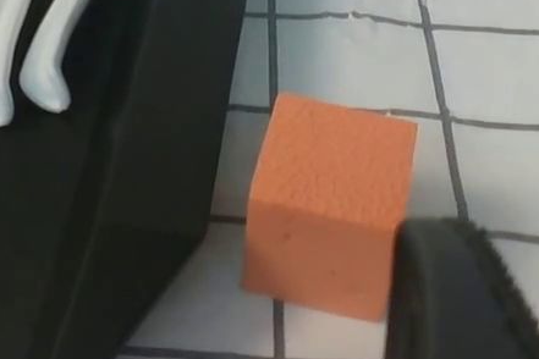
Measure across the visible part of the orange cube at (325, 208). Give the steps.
Actual size ≈ 4.8 cm
Edges: (306, 305), (346, 108)
Size in pixels = √((346 - 306)² + (305 - 108)²) = 201 px
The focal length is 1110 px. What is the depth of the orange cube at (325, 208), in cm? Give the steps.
Depth = focal length × actual size / size in pixels = 1110 × 4.8 / 201 = 26.5 cm
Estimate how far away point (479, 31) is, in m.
0.343
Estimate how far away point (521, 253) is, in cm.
28.1
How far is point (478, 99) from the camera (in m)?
0.321
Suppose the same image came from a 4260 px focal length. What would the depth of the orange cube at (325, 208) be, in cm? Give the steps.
Depth = focal length × actual size / size in pixels = 4260 × 4.8 / 201 = 101.7 cm
